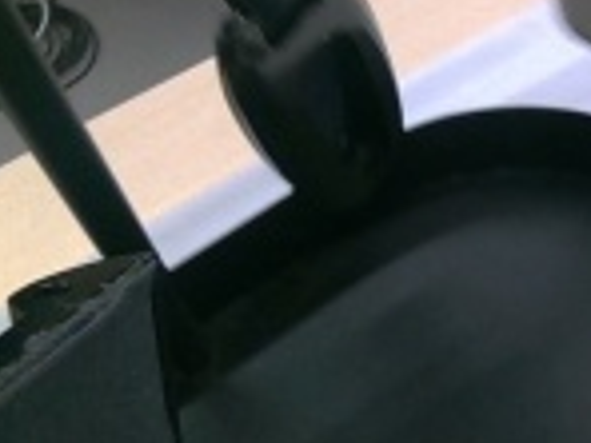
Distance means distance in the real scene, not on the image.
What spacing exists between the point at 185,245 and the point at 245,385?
6.1 centimetres

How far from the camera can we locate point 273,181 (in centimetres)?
31.8

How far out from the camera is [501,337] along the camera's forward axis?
25.6 centimetres

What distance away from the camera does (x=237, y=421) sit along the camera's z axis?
0.26 metres

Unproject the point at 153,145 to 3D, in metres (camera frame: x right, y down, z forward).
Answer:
(-0.054, -0.030, 0.369)

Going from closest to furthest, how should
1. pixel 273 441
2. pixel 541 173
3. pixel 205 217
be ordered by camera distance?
1. pixel 273 441
2. pixel 541 173
3. pixel 205 217

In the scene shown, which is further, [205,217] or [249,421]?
[205,217]

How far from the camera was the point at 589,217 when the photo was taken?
274mm

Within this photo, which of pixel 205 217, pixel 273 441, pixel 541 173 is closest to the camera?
pixel 273 441

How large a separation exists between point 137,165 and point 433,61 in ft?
0.40

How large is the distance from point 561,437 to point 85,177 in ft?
0.46

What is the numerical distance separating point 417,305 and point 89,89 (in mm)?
1162

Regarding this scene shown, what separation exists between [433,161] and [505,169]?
0.03 m

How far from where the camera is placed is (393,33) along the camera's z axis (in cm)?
38.2

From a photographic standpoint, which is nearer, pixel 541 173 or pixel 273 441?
pixel 273 441

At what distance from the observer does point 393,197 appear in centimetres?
28.9

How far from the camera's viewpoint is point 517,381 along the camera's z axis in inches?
9.69

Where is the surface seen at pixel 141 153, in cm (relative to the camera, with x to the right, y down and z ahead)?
(-5.8, -2.7, 36.7)

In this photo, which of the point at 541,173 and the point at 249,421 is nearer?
the point at 249,421

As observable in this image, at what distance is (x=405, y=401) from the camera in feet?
0.83

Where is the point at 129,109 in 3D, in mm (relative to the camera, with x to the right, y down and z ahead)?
(-65, -46, 385)

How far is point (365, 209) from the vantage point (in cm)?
28.7
